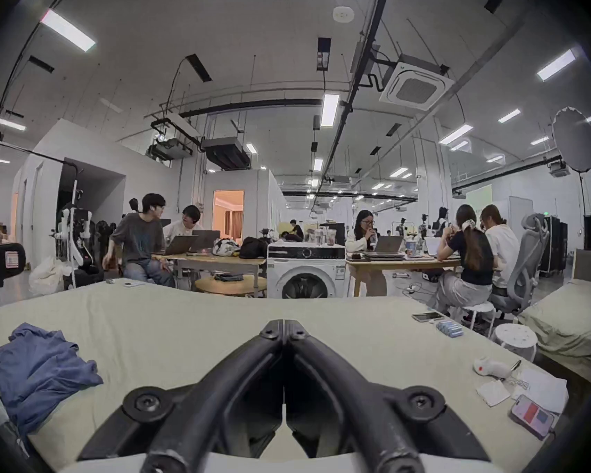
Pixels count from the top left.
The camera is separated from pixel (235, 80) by 4.29m.
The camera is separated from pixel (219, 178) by 6.32m.
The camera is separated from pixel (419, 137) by 5.48m.
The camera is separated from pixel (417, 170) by 5.89m.
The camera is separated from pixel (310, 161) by 8.39m.
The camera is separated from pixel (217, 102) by 5.02m.
